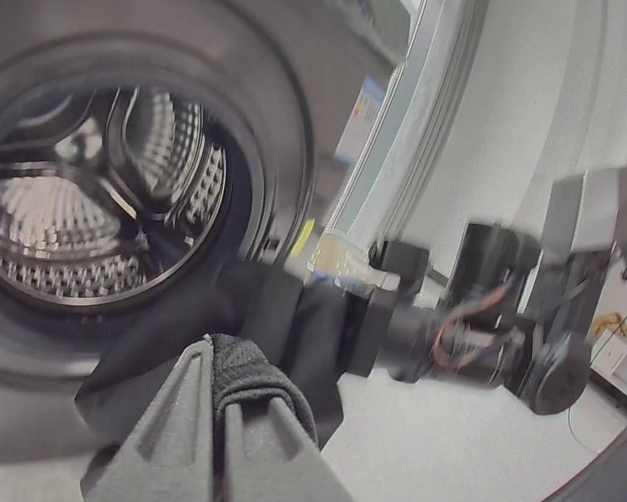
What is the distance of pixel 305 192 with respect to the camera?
15.36 inches

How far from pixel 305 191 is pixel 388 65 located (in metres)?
0.199

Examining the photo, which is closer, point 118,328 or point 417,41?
point 118,328

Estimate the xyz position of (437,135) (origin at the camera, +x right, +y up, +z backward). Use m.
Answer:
(0.901, 0.753, -2.100)

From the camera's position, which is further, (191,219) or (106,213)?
(191,219)

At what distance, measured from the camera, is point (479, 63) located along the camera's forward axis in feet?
6.914

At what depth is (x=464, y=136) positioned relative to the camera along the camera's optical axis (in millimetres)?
2268

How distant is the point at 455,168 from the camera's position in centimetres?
233.7

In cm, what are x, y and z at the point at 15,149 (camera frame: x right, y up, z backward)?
(-44.0, 13.6, -30.5)

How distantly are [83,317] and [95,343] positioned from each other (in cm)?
4.8

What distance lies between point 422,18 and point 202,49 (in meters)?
2.212

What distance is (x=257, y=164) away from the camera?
0.306m

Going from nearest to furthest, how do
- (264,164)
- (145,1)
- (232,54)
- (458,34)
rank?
(145,1), (232,54), (264,164), (458,34)

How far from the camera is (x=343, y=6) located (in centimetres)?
25.8

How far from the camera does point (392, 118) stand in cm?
194.5

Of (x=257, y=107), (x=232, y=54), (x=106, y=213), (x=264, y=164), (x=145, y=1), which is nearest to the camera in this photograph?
(x=145, y=1)

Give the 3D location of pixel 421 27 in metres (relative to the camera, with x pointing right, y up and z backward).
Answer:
(0.818, 1.397, -1.758)

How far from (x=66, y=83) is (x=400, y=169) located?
76.96 inches

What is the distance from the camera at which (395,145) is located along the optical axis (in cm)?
190.7

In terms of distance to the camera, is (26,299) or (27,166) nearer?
(26,299)

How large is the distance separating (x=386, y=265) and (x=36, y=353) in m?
0.338

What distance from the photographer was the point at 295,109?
302 mm

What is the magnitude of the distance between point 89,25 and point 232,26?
0.115 m
